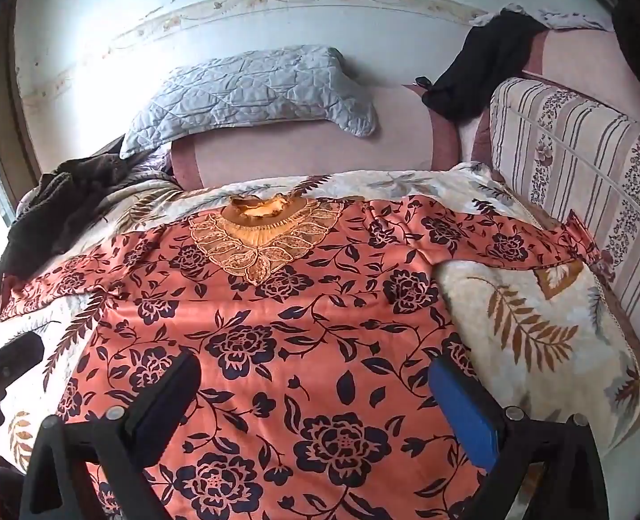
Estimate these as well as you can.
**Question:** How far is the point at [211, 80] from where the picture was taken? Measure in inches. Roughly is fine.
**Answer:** 21 in

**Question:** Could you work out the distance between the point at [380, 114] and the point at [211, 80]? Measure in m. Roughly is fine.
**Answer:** 0.43 m

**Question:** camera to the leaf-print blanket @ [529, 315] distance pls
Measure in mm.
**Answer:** 275 mm

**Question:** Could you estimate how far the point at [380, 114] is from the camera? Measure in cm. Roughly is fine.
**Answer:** 61 cm

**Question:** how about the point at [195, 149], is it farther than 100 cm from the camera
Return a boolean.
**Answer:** False

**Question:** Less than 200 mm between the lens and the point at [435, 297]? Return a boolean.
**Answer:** False

